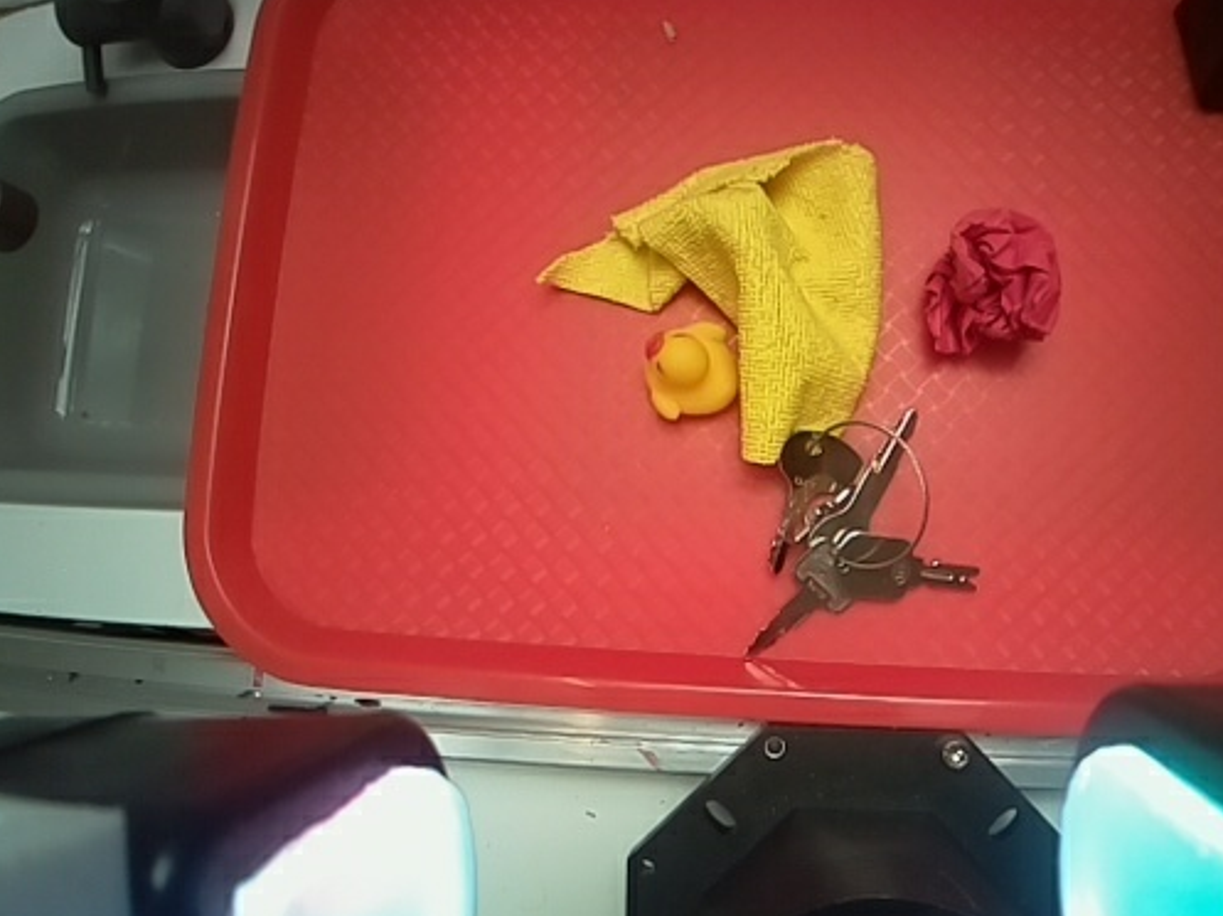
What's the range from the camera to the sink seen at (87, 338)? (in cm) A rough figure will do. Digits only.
31
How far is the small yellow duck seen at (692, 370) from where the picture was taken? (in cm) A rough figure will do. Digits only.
27
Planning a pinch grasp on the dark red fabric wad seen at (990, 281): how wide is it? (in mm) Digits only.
45
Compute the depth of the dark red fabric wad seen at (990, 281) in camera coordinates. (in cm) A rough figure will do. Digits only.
26
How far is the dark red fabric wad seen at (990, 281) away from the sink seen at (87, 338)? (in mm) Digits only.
350
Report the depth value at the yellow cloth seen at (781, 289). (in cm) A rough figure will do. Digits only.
26
